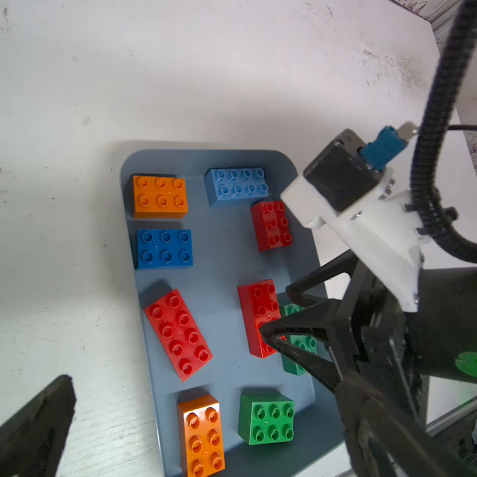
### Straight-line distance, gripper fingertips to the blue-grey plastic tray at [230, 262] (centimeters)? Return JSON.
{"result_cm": 18.7}

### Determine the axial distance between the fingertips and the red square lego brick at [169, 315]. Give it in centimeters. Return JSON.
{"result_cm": 11.2}

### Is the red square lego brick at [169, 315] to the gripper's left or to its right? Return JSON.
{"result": "left"}

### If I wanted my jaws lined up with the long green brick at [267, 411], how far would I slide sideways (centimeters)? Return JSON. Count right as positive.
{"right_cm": 5.3}

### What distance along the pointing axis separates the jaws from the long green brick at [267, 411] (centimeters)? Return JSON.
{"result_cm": 8.7}

